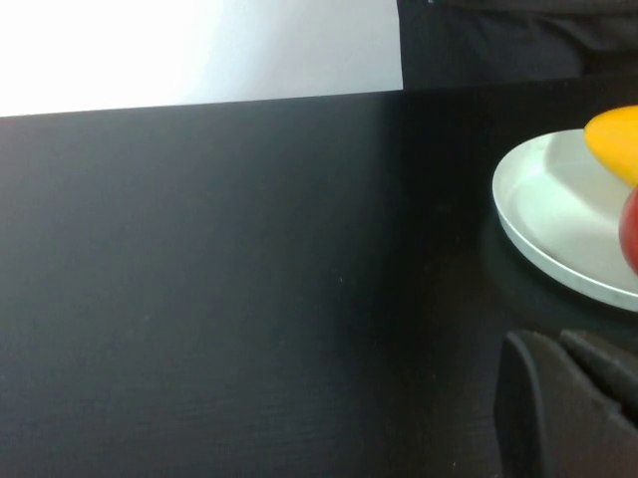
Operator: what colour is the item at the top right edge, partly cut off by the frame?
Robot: Yellow-orange
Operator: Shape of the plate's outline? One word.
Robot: Round
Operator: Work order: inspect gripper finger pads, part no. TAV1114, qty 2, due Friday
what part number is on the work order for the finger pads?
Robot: The part number is TAV1114.
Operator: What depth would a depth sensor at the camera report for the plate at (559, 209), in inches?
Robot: 16.9
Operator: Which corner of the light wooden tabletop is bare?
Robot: The tabletop isn't light wood, it's a dark, nearly black surface.
